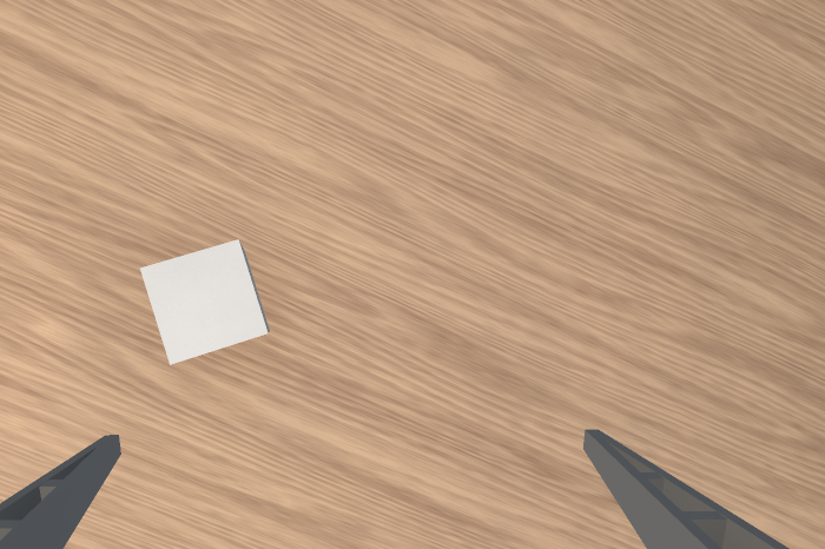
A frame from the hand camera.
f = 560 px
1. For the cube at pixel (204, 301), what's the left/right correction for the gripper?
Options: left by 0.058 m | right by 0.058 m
left by 0.058 m
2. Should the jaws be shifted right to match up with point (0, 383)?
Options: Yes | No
No
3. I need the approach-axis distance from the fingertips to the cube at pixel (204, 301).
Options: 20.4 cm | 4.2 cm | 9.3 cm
9.3 cm
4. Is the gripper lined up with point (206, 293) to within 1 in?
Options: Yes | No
No
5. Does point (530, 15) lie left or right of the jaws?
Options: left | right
right
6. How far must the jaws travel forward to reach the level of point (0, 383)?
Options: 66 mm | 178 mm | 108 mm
108 mm
